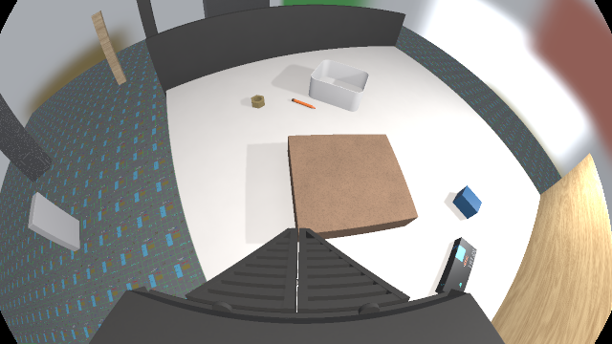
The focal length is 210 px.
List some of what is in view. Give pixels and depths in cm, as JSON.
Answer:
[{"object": "block", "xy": [467, 202], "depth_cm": 43.4}, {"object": "pen", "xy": [303, 103], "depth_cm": 61.0}, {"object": "nut", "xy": [257, 98], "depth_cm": 60.2}, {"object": "bin", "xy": [338, 78], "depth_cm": 71.0}, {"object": "box", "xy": [347, 184], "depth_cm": 41.0}]

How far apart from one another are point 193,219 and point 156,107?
1.75m

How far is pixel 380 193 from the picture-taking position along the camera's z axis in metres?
0.41

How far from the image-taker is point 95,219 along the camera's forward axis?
91.3 centimetres

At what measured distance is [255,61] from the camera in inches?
29.72

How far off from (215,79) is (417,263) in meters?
0.84

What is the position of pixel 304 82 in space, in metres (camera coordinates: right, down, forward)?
(-0.005, -0.314, 0.689)

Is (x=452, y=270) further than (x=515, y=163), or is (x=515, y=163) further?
(x=515, y=163)

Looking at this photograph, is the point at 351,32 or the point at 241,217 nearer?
the point at 241,217

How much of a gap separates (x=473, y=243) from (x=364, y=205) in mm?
363

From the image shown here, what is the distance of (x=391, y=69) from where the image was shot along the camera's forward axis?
2.761 feet

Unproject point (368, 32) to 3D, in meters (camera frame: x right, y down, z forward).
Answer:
(0.326, -0.724, 0.887)

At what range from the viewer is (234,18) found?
56.1cm

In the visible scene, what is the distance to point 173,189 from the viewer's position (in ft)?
3.71

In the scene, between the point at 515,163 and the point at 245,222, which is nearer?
the point at 245,222

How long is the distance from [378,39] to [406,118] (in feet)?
2.09

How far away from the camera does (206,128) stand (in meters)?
0.54

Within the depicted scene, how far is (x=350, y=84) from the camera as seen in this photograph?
2.323ft
